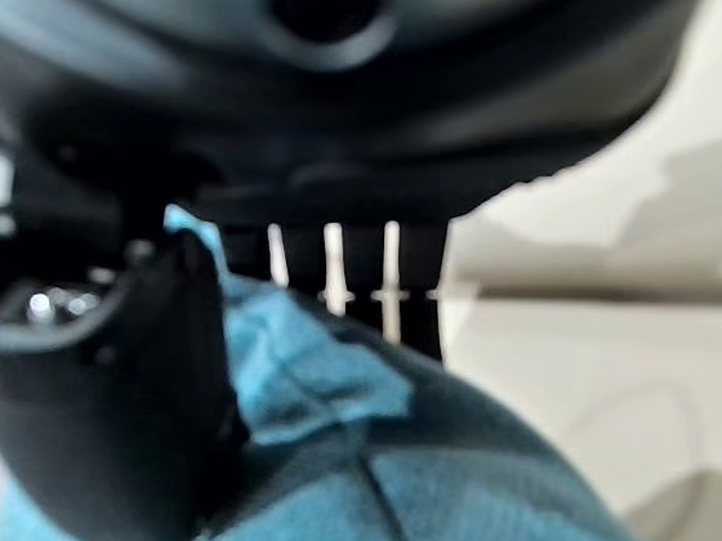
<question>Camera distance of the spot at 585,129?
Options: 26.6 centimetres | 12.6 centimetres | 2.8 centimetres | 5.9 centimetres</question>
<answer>5.9 centimetres</answer>
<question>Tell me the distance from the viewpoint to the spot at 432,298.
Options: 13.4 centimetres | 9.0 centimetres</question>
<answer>13.4 centimetres</answer>
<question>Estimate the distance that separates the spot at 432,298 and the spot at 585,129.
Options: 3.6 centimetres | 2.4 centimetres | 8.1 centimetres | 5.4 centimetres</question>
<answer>8.1 centimetres</answer>
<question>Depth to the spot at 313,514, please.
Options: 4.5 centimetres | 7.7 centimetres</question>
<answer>7.7 centimetres</answer>
